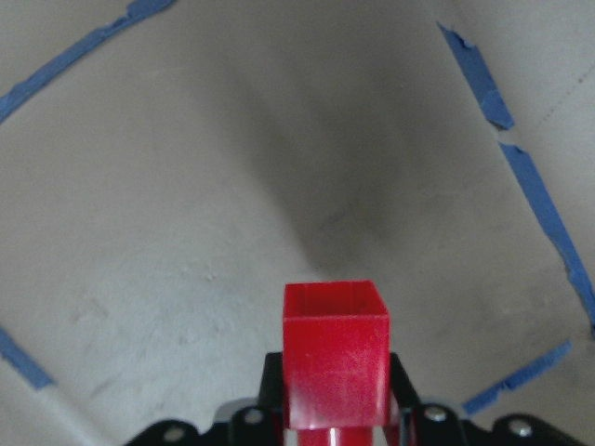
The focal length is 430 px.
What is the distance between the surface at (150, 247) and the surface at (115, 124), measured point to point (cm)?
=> Close to 5 centimeters.
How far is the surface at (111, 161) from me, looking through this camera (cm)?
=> Its depth is about 18 centimeters.
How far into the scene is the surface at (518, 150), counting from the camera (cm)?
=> It's 19 centimeters away.
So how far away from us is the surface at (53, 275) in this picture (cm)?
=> I'd estimate 19 centimeters.
